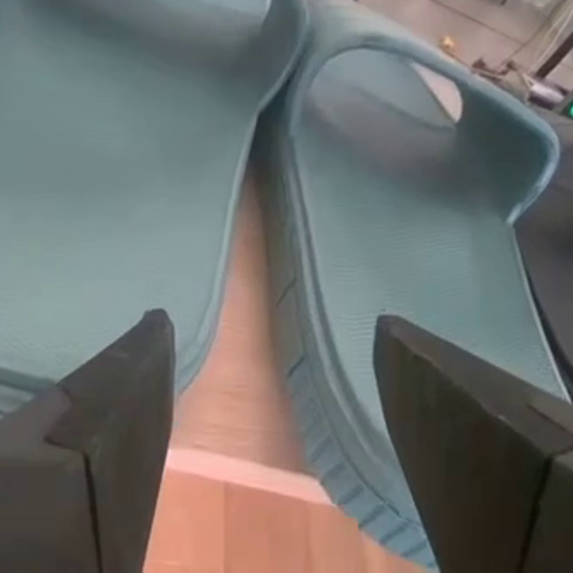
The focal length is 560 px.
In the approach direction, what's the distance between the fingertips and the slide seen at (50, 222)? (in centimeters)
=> I'd say 3.5 centimeters.
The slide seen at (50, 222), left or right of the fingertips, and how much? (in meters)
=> Close to 0.051 meters left.
